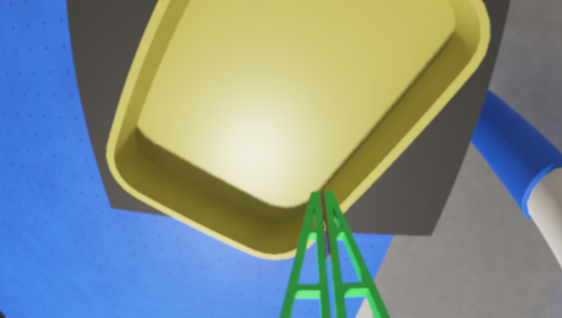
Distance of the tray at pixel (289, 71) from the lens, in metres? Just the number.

0.258

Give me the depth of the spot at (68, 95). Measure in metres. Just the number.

0.288

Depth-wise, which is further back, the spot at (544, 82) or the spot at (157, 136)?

spot at (544, 82)

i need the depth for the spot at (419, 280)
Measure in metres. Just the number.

0.971

